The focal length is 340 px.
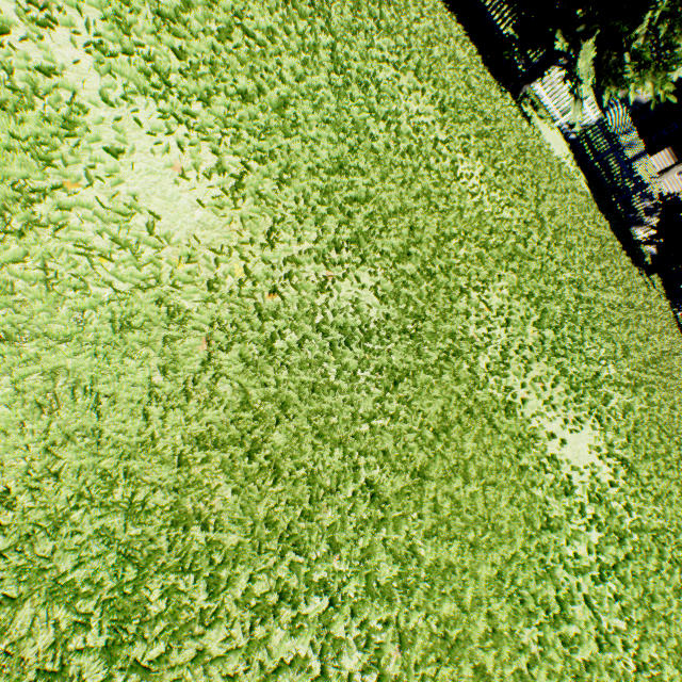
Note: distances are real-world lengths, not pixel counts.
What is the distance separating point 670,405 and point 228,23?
1292 cm

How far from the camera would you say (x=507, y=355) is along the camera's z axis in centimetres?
491

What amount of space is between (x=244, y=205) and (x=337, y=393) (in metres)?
1.88

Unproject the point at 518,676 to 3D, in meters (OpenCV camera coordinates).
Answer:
(1.55, 2.93, 2.98)

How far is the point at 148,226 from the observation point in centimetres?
246

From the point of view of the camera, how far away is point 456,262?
5.07m

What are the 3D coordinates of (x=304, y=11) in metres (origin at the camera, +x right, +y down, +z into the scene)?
(-0.52, -4.70, 4.86)

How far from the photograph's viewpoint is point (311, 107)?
4.14 m

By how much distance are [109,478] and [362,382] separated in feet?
6.62

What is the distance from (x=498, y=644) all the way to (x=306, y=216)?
4285mm

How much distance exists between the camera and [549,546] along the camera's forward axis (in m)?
3.91

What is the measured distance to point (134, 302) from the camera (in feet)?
7.23

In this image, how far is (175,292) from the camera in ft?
7.84

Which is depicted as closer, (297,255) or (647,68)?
(297,255)

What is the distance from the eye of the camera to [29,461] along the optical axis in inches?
67.2

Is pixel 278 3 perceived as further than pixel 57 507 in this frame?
Yes

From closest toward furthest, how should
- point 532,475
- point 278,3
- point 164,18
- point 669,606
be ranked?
point 164,18 → point 532,475 → point 278,3 → point 669,606

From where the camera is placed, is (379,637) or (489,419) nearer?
(379,637)

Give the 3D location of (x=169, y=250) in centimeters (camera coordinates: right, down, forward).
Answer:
(-127, -67, 252)

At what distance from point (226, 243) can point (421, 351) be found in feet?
7.39

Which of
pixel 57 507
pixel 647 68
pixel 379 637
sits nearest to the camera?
pixel 57 507

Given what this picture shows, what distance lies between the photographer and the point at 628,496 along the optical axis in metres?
5.80

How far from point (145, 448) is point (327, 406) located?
1.33 m
